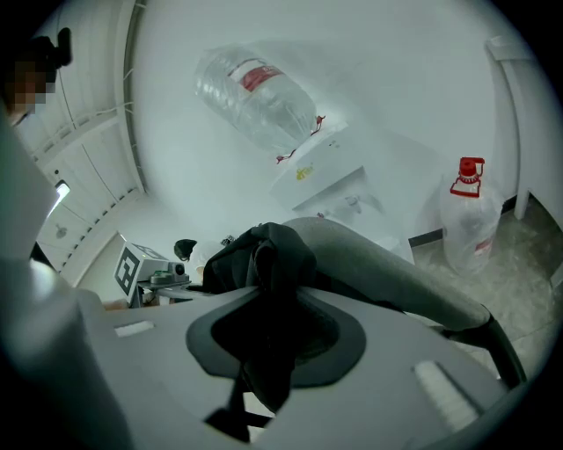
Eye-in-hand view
- What is the depth value of the surface at x=188, y=214? Answer in centimetres. Roughly is fine.
- The surface at x=188, y=214 sits about 180 cm away.
- What is the depth value of the surface at x=302, y=168? Answer in centimetres. Roughly is fine.
- The surface at x=302, y=168 sits about 34 cm away.
- What is the depth value of the surface at x=392, y=183? Answer in centimetres. Roughly is fine.
- The surface at x=392, y=183 sits about 50 cm away.
